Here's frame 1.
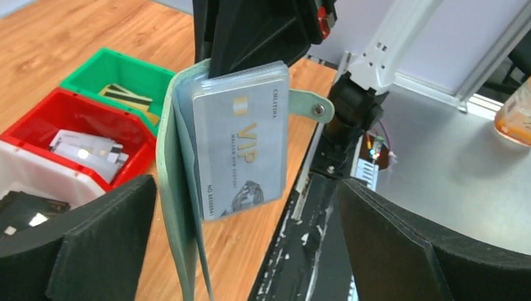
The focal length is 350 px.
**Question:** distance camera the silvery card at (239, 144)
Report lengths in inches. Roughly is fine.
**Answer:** Approx. 8 in

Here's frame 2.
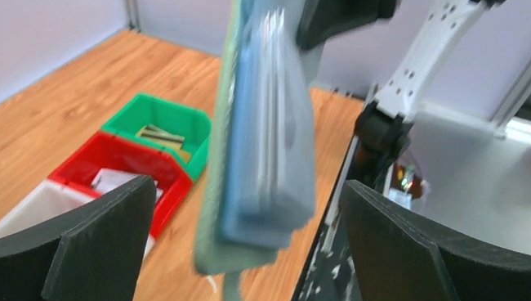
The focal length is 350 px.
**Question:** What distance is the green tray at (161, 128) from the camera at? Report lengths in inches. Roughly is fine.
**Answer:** Approx. 27 in

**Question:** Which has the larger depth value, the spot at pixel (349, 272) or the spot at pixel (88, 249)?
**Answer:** The spot at pixel (349, 272)

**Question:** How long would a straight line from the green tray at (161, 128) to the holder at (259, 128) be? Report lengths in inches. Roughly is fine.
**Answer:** Approx. 25 in

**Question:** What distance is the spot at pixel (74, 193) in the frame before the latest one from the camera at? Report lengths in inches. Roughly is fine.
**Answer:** Approx. 18 in

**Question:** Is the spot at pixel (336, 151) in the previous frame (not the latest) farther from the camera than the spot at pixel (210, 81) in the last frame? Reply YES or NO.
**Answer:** NO

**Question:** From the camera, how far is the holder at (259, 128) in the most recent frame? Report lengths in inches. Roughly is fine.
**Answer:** Approx. 4 in

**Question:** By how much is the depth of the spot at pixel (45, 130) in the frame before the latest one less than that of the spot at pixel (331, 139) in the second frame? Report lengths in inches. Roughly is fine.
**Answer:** 9 in

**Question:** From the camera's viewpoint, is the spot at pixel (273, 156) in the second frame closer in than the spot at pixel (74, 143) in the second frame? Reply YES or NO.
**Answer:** YES

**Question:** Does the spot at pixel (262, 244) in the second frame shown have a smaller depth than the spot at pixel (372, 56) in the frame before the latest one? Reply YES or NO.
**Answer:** YES

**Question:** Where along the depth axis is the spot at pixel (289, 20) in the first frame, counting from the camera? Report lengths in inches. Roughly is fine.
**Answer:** Approx. 8 in

